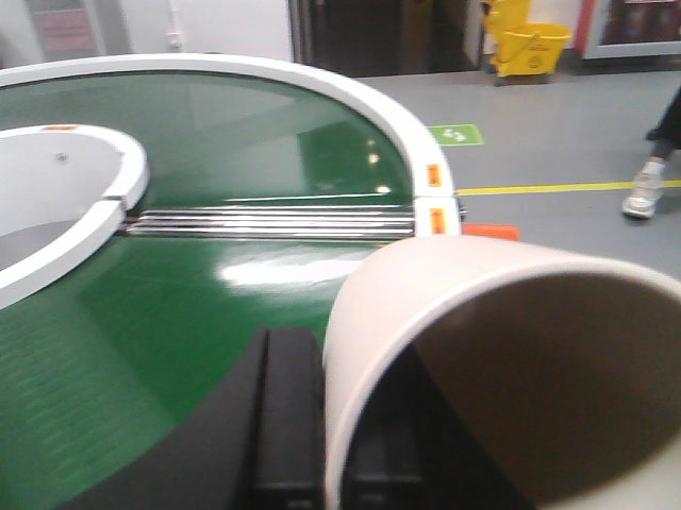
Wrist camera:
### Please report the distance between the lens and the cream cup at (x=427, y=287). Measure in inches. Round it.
It's about 4in away.

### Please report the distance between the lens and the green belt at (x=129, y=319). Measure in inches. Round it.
It's about 27in away.

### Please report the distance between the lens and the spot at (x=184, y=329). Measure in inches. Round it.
It's about 26in away.

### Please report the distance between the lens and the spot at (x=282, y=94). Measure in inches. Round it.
It's about 53in away.

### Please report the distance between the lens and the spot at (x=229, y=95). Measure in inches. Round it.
It's about 53in away.

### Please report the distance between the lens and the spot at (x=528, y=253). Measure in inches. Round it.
It's about 4in away.

